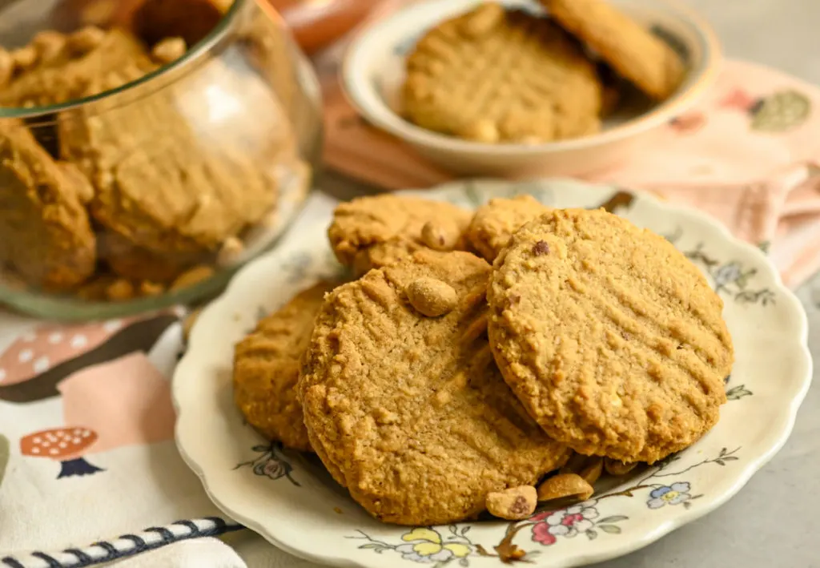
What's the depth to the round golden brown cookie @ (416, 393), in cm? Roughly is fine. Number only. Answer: 36
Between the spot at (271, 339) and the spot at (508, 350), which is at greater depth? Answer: spot at (271, 339)
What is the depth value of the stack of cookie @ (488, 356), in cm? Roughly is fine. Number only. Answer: 36
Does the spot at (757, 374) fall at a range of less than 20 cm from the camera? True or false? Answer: False
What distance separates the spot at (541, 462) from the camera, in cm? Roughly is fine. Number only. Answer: 36
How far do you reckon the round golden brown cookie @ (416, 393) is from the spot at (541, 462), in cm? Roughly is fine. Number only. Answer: 4
